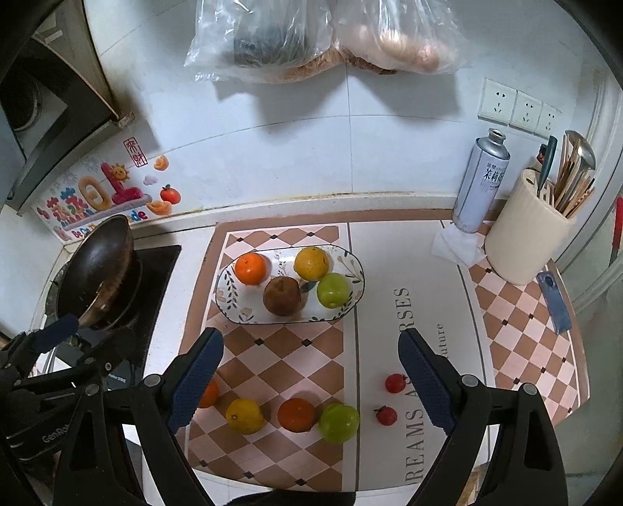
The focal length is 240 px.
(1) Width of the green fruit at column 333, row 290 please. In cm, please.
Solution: About 5.9 cm.
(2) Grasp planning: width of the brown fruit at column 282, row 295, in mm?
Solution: I'd say 64 mm.
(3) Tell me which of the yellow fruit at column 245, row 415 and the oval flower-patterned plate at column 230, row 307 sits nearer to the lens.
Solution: The yellow fruit, by the look of it.
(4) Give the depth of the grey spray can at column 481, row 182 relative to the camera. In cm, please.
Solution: 36.4 cm.
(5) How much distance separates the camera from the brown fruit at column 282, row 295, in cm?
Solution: 37.4 cm or so.
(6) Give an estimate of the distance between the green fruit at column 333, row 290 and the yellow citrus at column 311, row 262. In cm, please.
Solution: ~6.2 cm
